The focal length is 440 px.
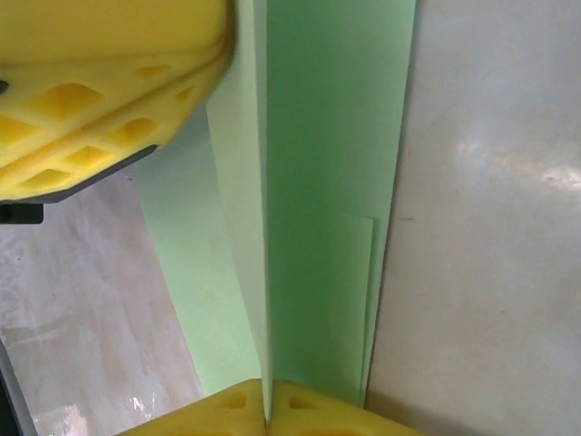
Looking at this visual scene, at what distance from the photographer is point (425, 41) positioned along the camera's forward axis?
0.251ft

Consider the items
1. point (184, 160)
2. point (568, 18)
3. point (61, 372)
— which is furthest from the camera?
point (61, 372)

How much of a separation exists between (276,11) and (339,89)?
0.088ft

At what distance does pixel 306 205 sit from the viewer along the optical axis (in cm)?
9.5

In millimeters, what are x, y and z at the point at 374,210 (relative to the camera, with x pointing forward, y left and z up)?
(83, -15, 1)

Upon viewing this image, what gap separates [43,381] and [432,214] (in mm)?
243

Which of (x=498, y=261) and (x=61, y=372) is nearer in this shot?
(x=498, y=261)

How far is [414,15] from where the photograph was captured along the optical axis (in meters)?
0.078

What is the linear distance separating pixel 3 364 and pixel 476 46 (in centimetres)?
35.4

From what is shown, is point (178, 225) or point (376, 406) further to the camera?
point (178, 225)

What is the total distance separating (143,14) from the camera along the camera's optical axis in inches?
2.59

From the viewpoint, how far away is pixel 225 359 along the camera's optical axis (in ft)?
0.371

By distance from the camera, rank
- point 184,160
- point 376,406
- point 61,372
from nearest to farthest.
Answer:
1. point 376,406
2. point 184,160
3. point 61,372

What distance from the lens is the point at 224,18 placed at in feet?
0.247

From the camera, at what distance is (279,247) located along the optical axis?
10.1cm

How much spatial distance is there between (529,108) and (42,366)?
10.26 inches

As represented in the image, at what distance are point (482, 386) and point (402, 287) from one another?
0.065 feet

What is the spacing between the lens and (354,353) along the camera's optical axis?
8.6 centimetres

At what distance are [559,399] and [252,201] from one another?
0.068m

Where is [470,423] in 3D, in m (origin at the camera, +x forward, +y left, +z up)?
(0.070, -0.029, -0.033)

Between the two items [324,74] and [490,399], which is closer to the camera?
[490,399]

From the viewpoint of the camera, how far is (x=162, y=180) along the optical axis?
5.42 inches

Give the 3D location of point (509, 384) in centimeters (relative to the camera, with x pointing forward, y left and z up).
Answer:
(6.6, -3.3, -2.5)
